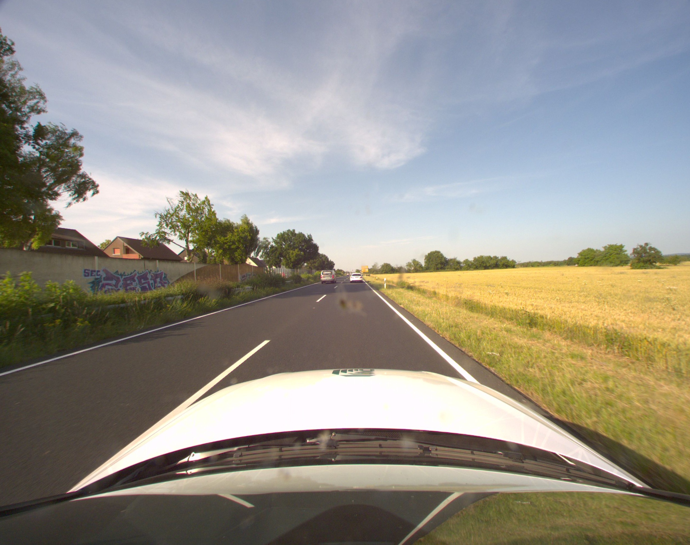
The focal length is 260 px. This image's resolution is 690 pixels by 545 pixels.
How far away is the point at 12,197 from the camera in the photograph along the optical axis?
14.4m

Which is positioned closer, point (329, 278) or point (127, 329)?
point (127, 329)

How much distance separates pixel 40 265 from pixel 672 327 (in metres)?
29.5

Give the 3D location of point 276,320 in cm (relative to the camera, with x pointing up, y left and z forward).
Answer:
(-162, 241, 849)

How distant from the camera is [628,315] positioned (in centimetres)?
920

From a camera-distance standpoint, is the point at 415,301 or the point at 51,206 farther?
the point at 51,206

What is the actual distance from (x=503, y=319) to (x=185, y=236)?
136ft

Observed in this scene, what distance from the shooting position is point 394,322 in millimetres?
7953

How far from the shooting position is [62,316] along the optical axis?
6.14 m

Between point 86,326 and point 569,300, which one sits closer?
point 86,326

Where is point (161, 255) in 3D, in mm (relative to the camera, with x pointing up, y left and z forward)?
(3269, 40549, 55623)

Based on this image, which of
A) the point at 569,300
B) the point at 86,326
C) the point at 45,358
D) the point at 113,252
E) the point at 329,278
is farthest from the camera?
the point at 113,252

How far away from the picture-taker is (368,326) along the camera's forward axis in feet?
23.9

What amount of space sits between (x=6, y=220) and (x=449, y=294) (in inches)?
1286

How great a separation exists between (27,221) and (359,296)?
2239 centimetres

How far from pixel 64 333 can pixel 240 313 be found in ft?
16.2

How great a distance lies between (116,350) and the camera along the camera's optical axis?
212 inches

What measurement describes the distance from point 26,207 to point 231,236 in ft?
106

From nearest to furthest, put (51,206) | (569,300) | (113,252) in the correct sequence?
(569,300), (51,206), (113,252)

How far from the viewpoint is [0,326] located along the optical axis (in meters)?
5.16

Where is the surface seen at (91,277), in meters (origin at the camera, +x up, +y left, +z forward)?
(-0.44, 19.15, 19.12)

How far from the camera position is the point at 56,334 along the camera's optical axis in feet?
18.7

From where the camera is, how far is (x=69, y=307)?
20.9 ft
